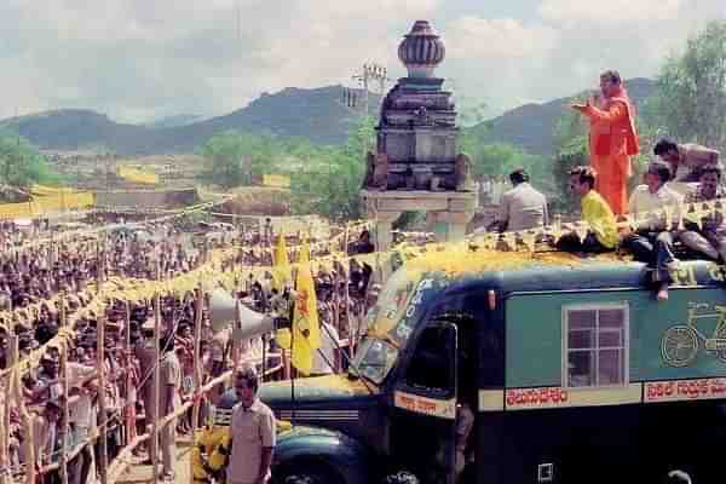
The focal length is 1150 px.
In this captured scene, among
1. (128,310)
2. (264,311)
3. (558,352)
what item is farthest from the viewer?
(264,311)

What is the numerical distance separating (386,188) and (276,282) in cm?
981

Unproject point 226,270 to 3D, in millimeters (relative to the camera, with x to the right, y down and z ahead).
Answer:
(-2289, 478, 19328)

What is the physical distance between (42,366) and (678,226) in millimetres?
6299

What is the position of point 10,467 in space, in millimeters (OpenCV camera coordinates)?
(-3099, 1983, 10102)

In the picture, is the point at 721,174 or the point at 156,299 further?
the point at 156,299

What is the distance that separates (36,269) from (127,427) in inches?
563

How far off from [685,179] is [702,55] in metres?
48.0

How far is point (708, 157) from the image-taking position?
10461mm

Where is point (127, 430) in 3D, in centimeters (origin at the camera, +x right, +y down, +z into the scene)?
(-276, 220, 1347)

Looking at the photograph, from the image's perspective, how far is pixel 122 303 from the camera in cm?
1526

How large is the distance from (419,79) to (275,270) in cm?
1189

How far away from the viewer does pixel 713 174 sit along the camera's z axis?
10.0 metres

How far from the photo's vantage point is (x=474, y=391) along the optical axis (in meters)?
8.80

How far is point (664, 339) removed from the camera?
9.06m

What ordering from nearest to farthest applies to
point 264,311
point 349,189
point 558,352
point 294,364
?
1. point 558,352
2. point 294,364
3. point 264,311
4. point 349,189

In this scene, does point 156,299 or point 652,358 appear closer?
point 652,358

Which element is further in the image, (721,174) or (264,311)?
(264,311)

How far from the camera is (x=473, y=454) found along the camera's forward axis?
882 cm

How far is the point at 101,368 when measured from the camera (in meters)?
11.5

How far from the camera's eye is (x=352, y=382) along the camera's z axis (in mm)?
9516

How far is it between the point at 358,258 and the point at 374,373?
31.0 feet

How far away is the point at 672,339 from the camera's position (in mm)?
9078
